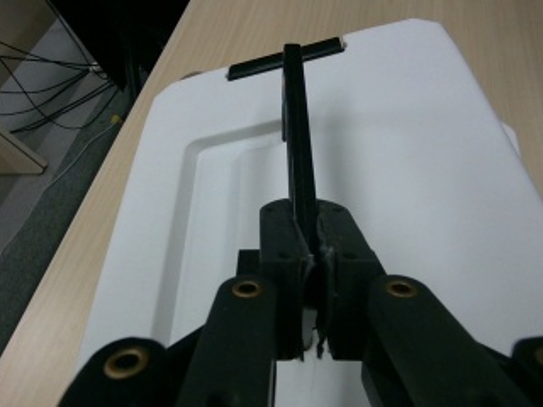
Depth of pixel (229, 384) from the viewer? Tell me briefly. Approximately 50 millimetres.
Find the distance between the black handle seen at (301, 161) and the camera. Tell me briefly. That's 120 millimetres.
how much deeper in the frame is pixel (11, 66) than pixel (95, 207)
Tell me briefly. The gap is 934 millimetres.
What's the distance from my viewpoint to pixel (469, 104)? Tell me briefly. Depth: 180 millimetres.
Find the distance between pixel (352, 258) and the camera. Tell me briefly. It's 77 millimetres away.
Where along the depth axis is pixel (80, 326), counting from the camera? Tell me briefly. The depth is 346 millimetres.
